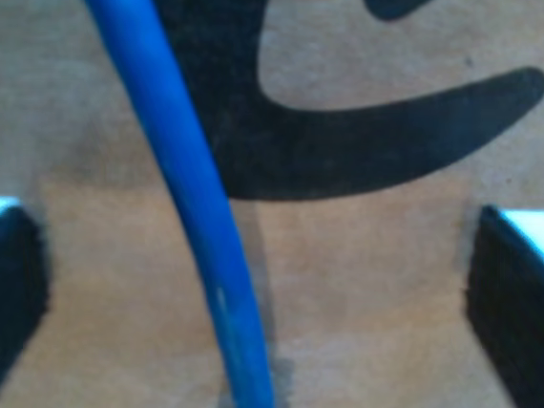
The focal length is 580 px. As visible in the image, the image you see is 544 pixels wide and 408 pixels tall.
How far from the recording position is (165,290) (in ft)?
0.318

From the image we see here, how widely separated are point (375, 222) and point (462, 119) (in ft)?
0.066

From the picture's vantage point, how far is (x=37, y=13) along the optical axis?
0.250ft

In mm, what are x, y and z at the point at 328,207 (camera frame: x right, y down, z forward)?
(9, 1, 89)

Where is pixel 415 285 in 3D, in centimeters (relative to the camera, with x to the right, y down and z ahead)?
(2.4, 1.4, 9.8)

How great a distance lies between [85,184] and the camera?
0.286 ft

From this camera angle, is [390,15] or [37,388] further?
[37,388]

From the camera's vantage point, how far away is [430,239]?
93 millimetres

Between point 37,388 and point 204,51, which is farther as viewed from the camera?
point 37,388

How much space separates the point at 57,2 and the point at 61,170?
24 millimetres

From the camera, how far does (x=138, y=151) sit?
8.5cm

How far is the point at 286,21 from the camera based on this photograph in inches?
2.96

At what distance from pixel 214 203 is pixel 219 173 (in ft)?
0.050

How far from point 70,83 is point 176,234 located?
0.089ft

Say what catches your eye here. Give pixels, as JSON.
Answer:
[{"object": "blue cable", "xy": [191, 172]}]

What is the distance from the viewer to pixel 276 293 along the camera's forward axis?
9.8cm

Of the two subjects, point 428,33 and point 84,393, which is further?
point 84,393

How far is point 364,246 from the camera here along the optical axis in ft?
0.307
